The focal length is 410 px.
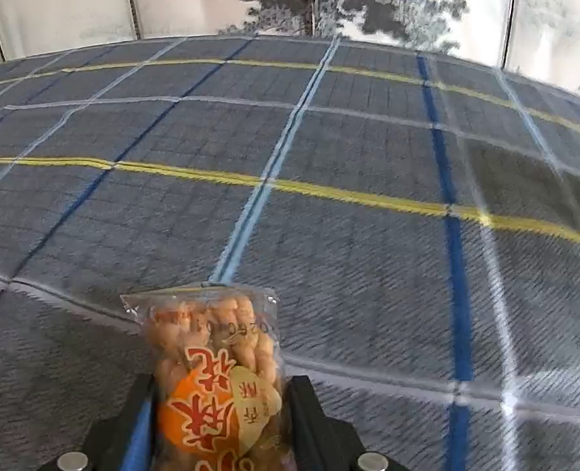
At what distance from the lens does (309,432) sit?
0.084 m

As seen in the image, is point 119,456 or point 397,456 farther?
point 397,456

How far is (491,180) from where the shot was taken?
0.235m

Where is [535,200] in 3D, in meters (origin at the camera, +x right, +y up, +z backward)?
(0.158, 0.026, -0.223)

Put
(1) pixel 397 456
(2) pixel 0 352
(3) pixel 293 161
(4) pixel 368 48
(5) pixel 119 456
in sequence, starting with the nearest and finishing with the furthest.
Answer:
(5) pixel 119 456 → (1) pixel 397 456 → (2) pixel 0 352 → (3) pixel 293 161 → (4) pixel 368 48

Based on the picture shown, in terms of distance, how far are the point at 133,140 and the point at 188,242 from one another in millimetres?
124

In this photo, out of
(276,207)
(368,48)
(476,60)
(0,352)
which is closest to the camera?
(0,352)

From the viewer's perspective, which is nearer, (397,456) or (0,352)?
(397,456)

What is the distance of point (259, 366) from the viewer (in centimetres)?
11.0

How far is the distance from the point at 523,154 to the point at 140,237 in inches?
10.87

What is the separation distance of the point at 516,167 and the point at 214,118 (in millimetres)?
223

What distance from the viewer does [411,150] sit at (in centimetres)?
25.6

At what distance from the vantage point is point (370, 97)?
325 mm

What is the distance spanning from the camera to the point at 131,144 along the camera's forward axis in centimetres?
26.4

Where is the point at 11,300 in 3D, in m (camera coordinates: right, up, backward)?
(-0.131, -0.029, -0.156)

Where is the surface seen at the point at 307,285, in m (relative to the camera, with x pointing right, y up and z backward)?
(0.008, -0.021, -0.168)

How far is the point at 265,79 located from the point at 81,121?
6.61 inches

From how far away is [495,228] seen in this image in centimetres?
19.9

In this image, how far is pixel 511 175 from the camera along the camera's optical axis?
0.243 m

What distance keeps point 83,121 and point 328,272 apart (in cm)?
25.6

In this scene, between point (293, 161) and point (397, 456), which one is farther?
point (293, 161)

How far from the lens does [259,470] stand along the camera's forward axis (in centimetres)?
9.0

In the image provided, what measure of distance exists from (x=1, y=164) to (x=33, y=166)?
1.65 inches
